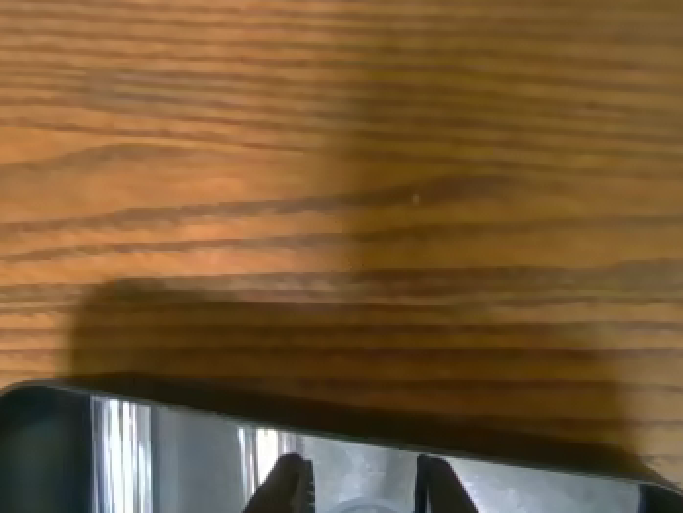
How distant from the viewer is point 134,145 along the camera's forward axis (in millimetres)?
199

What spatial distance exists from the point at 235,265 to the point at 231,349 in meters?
0.026

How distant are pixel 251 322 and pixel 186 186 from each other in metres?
0.045

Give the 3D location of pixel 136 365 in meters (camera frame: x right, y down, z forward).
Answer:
(-0.064, 0.034, 0.201)

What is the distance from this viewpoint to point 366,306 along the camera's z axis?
0.605 feet

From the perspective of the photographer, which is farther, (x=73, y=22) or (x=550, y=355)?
(x=73, y=22)

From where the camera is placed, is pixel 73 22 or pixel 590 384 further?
pixel 73 22

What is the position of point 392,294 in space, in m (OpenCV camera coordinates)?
(0.015, 0.011, 0.183)

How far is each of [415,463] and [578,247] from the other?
0.075 meters

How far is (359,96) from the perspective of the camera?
0.183m

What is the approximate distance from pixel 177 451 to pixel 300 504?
0.388 feet

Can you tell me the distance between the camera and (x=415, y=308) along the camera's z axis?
0.182 metres

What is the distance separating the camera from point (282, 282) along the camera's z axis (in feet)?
0.622

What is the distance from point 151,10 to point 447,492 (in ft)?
0.553

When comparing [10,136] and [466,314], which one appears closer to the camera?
[466,314]

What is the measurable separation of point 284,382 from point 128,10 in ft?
0.395

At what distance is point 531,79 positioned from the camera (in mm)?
172

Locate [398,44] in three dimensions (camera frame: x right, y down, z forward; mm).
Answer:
(16, -58, 180)

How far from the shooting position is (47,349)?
0.209 metres

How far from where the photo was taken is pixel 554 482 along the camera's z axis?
0.171 meters

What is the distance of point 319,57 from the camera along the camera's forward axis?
0.185 metres
